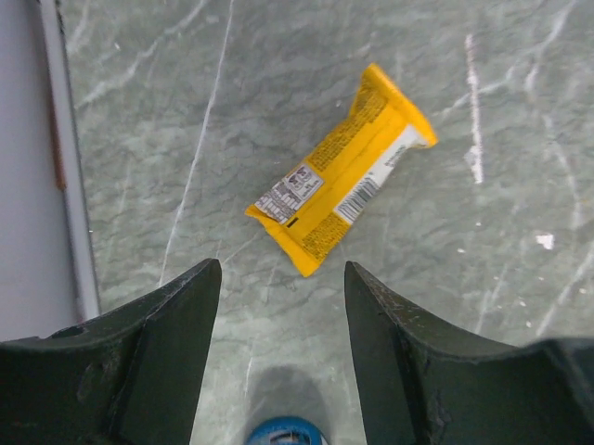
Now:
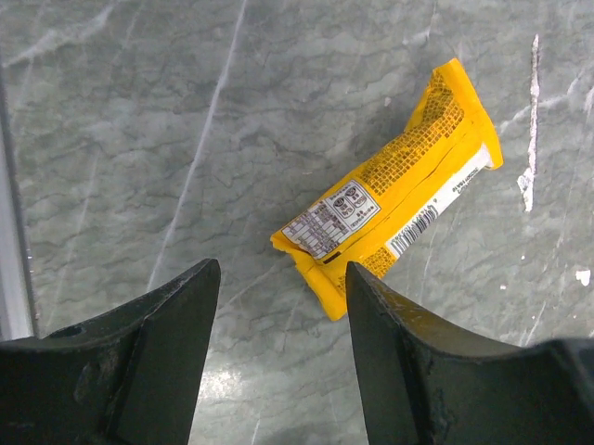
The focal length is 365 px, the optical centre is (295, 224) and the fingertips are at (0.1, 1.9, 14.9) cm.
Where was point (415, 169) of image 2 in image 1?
[347, 149]
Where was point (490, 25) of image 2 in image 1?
[423, 33]
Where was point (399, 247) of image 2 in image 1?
[348, 213]
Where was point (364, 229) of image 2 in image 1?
[313, 198]
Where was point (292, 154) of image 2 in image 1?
[265, 149]
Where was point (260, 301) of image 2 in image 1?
[247, 262]
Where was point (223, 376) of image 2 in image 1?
[222, 320]
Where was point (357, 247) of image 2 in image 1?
[311, 213]
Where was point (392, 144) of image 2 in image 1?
[330, 132]
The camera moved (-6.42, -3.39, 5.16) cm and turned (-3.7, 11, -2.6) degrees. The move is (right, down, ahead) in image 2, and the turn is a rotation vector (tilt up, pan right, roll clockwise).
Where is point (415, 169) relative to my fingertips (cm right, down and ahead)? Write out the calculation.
Same point in image 1: (347, 149)
Lens distortion: small
Corrected for the turn = (347, 149) rotated by (3.7, -11, 2.6) degrees = (281, 126)
Shift in x = 281 − 415 = -134 px
Pixels from centre = 281 − 295 = -14 px
Depth = (focal length × move right − pixels from centre × move ahead) ÷ shift = (365 × (-6.42) − (-14) × 5.16) ÷ (-134) = (-2343.3 − (-72.24)) ÷ (-134) = -2271.06 ÷ (-134) = 16.9 cm
Right of the camera = (x − centre x) × depth ÷ focal length = (415 − 295) × 16.9 ÷ 365 = 5.6 cm
Down from the camera = (y − centre y) × depth ÷ focal length = (169 − 224) × 16.9 ÷ 365 = -2.5 cm
From the fingertips = (right, down, depth) − fingertips = (5.6, -2.5, 16.9) − (0.1, 1.9, 14.9) = (5.5, -4.4, 2.0) cm
Between the fingers? no
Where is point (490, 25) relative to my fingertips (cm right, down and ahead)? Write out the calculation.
Same point in image 1: (423, 33)
Lens distortion: small
Corrected for the turn = (423, 33) rotated by (3.7, -11, 2.6) degrees = (360, 17)
Shift in x = 360 − 490 = -130 px
Pixels from centre = 360 − 295 = 65 px
Depth = (focal length × move right − pixels from centre × move ahead) ÷ shift = (365 × (-6.42) − 65 × 5.16) ÷ (-130) = (-2343.3 − 335.4) ÷ (-130) = -2678.7 ÷ (-130) = 20.6 cm
Right of the camera ≈ 11.2 cm
Down from the camera ≈ -11.5 cm
From the fingertips = (right, down, depth) − fingertips = (11.2, -11.5, 20.6) − (0.1, 1.9, 14.9) = (11.1, -13.4, 5.7) cm
Between the fingers? no
